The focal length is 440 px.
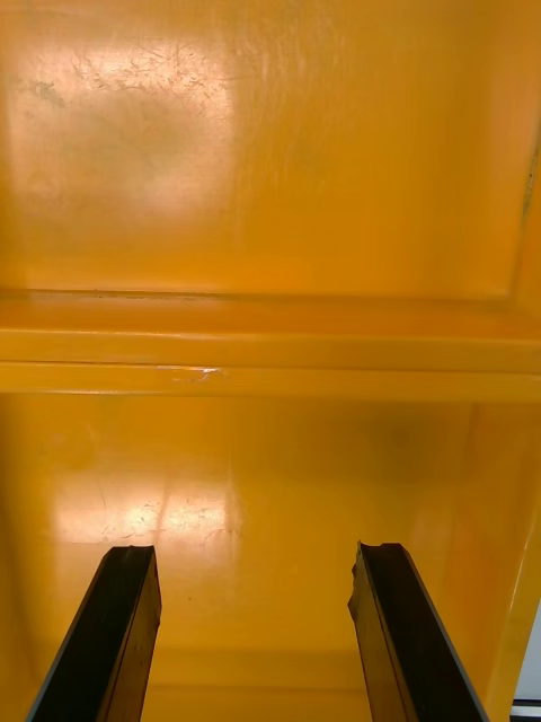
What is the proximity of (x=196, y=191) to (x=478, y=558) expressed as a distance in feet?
0.875

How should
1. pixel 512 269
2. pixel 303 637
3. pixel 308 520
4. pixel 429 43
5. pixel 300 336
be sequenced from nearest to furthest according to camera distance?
1. pixel 300 336
2. pixel 429 43
3. pixel 512 269
4. pixel 308 520
5. pixel 303 637

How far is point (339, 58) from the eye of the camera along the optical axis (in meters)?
0.213

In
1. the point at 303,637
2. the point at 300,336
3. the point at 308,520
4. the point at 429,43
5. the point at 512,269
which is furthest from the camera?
the point at 303,637

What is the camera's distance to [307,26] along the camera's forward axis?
8.25 inches

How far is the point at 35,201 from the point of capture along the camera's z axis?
235mm

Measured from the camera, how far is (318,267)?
0.798ft

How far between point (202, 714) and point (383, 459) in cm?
24.8

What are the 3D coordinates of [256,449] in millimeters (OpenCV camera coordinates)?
(-2, 62, 276)

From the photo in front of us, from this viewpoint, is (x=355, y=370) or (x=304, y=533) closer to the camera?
(x=355, y=370)

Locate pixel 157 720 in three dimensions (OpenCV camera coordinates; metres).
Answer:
(-0.077, 0.279, 0.330)

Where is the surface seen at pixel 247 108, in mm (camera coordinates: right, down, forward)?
(-6, -121, 221)

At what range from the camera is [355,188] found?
23.1 cm

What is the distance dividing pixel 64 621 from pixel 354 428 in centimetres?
25.5

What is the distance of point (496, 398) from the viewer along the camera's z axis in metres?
0.196

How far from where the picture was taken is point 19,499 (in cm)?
28.8

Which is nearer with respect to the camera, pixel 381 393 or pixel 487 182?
pixel 381 393

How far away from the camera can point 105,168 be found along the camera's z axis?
23.0 cm

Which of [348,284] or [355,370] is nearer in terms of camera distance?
[355,370]

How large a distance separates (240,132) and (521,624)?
29.7 centimetres

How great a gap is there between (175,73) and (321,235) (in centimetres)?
10.8

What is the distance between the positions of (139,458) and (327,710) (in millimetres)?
251

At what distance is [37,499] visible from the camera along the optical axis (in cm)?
28.8
